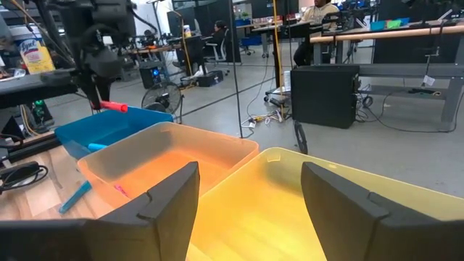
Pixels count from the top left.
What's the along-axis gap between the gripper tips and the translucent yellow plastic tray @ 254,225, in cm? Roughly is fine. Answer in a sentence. The translucent yellow plastic tray @ 254,225 lies ahead of the gripper tips, along the gripper axis, by 14 centimeters.
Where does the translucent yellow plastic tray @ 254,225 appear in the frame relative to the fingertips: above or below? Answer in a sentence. The translucent yellow plastic tray @ 254,225 appears below the fingertips in the frame.
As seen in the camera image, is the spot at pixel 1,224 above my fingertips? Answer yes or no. No.
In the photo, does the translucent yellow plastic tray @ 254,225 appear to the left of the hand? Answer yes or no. no
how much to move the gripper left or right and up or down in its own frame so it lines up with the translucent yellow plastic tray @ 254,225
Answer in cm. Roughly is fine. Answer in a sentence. The in-plane displacement from the gripper axis to the translucent yellow plastic tray @ 254,225 amounts to 2 centimeters to the right and 16 centimeters down.
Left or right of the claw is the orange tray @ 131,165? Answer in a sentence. Measured against the claw, the orange tray @ 131,165 lies left.
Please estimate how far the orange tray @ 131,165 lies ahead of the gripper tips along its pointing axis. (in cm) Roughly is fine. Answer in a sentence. The forward offset of the orange tray @ 131,165 from the gripper's fingertips along the gripper's pointing direction is 31 centimeters.
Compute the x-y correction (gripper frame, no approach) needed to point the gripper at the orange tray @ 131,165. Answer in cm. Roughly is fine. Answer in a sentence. In the gripper's frame, pointing the fingers straight at the orange tray @ 131,165 calls for a shift of 20 centimeters to the left and 17 centimeters down.
